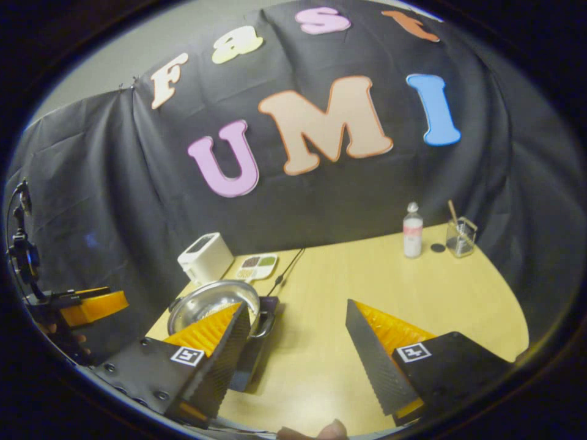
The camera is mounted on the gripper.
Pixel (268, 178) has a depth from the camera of 26 inches.
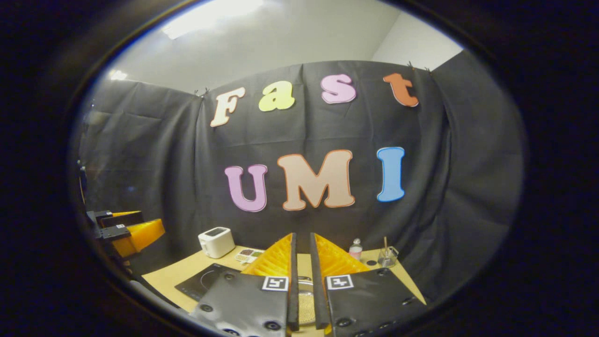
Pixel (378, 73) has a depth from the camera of 26 inches.
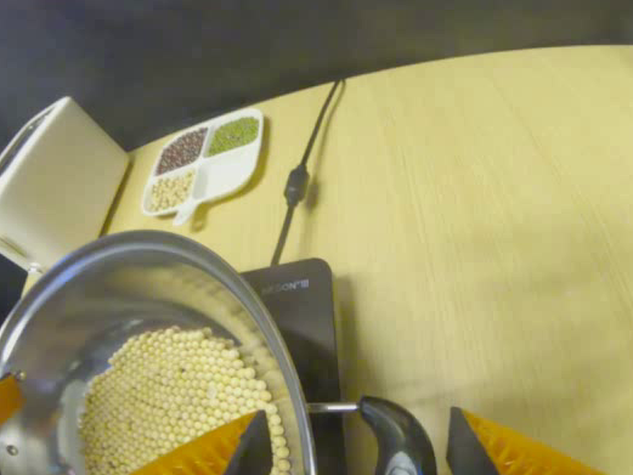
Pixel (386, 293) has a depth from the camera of 11 inches.
